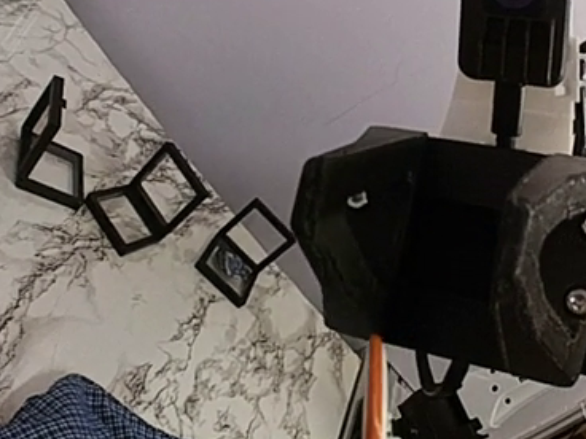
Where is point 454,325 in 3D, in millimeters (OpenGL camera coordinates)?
(49, -33, -157)

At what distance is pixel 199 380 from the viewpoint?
0.471 metres

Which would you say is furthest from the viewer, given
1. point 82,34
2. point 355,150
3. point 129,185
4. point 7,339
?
point 82,34

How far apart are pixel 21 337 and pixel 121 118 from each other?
35.0 centimetres

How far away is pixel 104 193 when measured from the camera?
0.519m

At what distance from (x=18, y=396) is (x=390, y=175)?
31.1cm

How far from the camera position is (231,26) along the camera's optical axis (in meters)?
0.681

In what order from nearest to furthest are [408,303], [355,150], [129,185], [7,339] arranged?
[355,150]
[408,303]
[7,339]
[129,185]

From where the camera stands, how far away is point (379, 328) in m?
0.161

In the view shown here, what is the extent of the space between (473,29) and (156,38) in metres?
0.639

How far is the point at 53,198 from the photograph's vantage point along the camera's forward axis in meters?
0.464

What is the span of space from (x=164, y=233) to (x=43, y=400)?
25.5 centimetres

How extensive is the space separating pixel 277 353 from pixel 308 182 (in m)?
0.509

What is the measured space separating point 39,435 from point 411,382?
0.577 meters

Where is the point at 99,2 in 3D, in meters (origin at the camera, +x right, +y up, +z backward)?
(-0.294, 0.319, -0.724)

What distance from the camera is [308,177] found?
10.6 cm

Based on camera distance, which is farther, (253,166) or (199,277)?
(253,166)

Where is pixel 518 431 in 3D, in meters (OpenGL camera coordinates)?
(0.345, -0.333, -0.739)

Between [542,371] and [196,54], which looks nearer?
[542,371]

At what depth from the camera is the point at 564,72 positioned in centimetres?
15.6

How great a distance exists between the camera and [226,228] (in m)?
0.630

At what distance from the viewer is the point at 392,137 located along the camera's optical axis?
149 millimetres

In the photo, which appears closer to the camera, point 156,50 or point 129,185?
point 129,185
